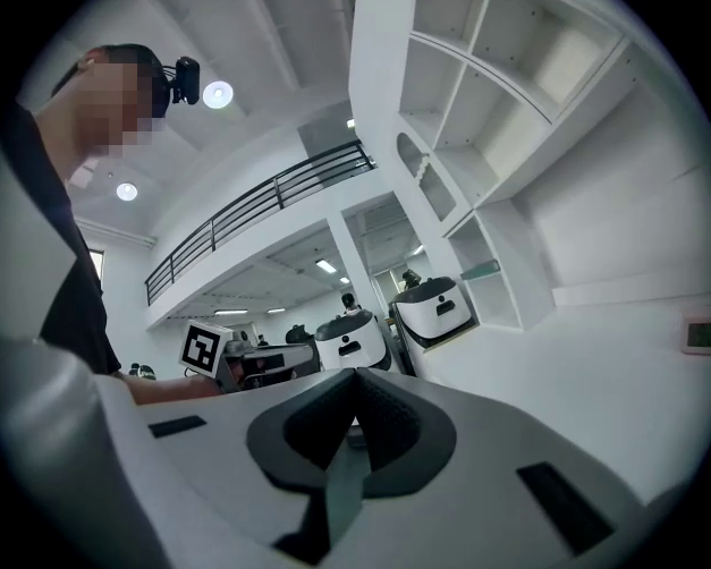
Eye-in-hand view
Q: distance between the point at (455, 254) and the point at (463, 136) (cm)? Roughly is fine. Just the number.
56
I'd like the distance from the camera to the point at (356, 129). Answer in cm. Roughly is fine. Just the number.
218
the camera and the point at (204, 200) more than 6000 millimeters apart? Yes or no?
No
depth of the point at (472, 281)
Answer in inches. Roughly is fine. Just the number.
30
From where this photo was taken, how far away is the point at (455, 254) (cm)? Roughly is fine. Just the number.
79
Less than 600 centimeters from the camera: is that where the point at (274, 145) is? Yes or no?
Yes
